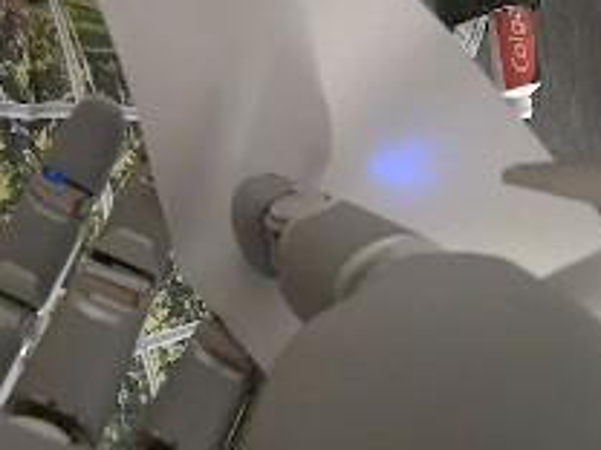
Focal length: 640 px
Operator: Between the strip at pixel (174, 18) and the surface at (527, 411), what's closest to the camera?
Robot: the surface at (527, 411)
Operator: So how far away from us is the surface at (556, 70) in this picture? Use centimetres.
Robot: Its depth is about 186 centimetres.
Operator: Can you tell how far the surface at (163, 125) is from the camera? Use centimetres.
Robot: Approximately 14 centimetres.
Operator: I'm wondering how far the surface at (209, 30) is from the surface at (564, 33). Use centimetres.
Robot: I get 191 centimetres.
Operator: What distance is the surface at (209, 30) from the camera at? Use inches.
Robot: The camera is 5 inches from the surface at (209, 30).
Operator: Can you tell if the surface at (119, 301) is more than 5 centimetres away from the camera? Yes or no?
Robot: yes
